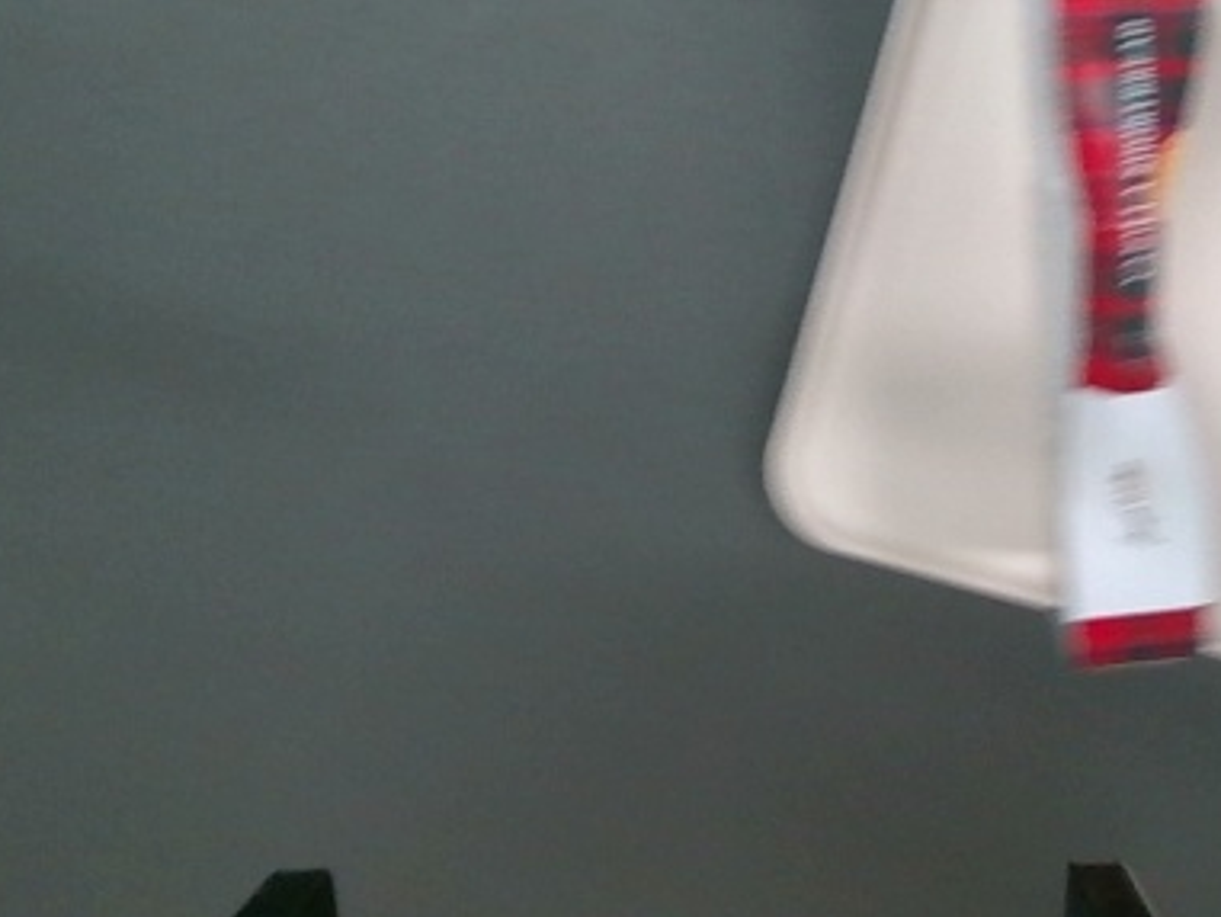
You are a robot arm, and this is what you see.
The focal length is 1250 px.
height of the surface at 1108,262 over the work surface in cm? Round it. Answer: It's 3 cm up.
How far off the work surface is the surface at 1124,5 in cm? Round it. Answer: Its height is 9 cm.
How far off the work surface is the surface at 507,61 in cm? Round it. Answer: Its height is 0 cm.
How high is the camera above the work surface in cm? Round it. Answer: The camera is at 44 cm.
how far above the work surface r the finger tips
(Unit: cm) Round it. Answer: The tips are 31 cm up.
